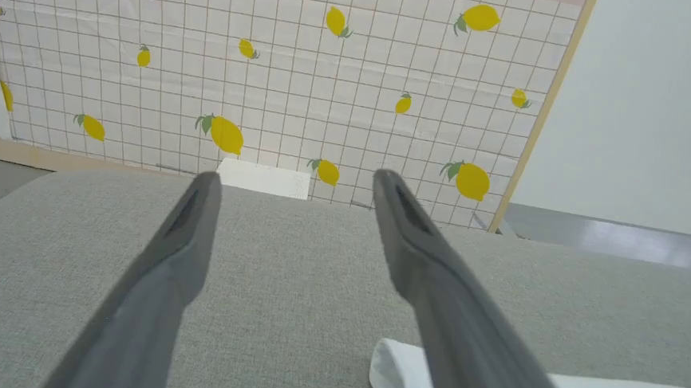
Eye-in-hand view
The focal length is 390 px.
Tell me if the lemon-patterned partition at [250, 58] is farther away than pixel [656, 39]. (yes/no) No.
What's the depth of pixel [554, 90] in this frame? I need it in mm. About 881 millimetres.
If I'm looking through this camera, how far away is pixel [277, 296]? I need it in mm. About 309 millimetres.
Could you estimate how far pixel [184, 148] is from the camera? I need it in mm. About 929 millimetres.
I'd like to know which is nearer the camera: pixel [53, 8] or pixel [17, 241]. Pixel [17, 241].
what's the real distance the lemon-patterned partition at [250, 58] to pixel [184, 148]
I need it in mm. About 290 millimetres.
